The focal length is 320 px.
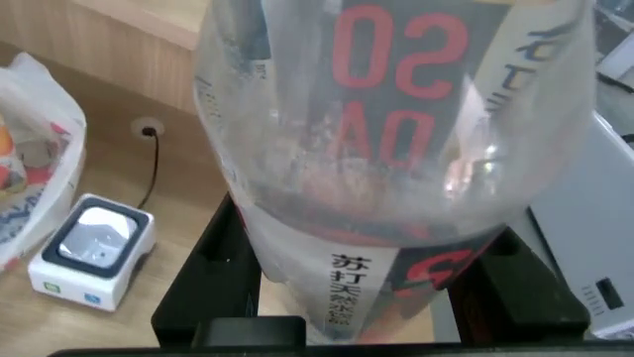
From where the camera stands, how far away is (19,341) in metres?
0.354

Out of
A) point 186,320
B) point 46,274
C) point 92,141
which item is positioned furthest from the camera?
point 92,141

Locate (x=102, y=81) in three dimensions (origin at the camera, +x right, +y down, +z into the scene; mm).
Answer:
(-420, -184, 634)

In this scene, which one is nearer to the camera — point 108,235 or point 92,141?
point 108,235

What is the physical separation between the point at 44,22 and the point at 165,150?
0.305 metres

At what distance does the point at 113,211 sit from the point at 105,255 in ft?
0.194

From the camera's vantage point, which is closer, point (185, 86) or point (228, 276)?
point (228, 276)

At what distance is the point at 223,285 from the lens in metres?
0.075

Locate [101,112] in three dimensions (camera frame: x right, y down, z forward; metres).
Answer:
(-0.394, -0.116, 0.592)

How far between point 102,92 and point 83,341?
0.451 m

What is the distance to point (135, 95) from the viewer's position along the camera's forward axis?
0.649 metres

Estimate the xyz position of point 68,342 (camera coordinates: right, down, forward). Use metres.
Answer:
(-0.281, 0.188, 0.365)

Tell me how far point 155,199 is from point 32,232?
0.180m

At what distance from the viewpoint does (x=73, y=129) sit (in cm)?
45.1

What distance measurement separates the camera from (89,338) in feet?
1.240

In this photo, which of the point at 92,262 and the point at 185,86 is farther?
the point at 185,86

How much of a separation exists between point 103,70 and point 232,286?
70.9cm

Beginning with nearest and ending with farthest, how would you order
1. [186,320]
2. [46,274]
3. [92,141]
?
[186,320]
[46,274]
[92,141]

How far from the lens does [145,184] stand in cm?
53.2

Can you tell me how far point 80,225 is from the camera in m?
0.392

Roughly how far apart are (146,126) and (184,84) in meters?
0.107

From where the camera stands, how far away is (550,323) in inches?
2.56

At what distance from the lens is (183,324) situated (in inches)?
2.57
